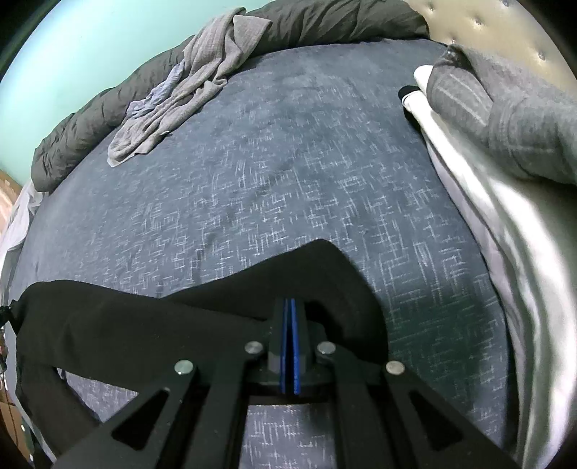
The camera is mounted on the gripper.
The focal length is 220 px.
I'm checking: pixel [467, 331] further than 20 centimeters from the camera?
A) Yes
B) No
B
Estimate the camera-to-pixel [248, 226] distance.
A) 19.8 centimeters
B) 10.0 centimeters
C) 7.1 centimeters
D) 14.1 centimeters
A
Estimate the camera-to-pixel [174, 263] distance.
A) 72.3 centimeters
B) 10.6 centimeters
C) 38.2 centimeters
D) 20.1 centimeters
D
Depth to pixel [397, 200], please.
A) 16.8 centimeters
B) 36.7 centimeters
A
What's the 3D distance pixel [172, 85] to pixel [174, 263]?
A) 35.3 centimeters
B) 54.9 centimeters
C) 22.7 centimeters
B
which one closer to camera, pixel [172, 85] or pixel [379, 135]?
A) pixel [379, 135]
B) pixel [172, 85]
A
